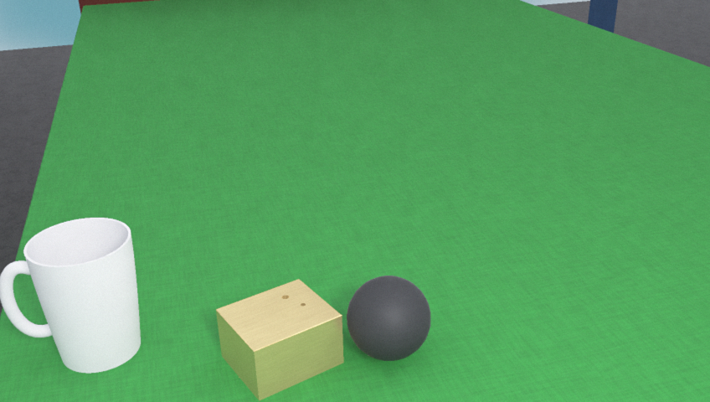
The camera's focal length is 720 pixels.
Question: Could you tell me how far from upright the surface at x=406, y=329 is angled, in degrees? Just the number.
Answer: 16

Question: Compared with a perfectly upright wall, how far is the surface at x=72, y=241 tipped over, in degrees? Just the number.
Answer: 3

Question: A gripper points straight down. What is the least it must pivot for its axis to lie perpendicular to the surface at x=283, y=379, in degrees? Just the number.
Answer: 90

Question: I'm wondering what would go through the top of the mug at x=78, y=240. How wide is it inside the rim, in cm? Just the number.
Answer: 7.4

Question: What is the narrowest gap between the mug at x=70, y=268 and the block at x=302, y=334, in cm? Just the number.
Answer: 6.7

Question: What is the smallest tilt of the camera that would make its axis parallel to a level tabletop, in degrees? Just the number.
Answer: 26

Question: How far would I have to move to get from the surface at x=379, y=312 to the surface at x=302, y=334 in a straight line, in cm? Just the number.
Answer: 6.0

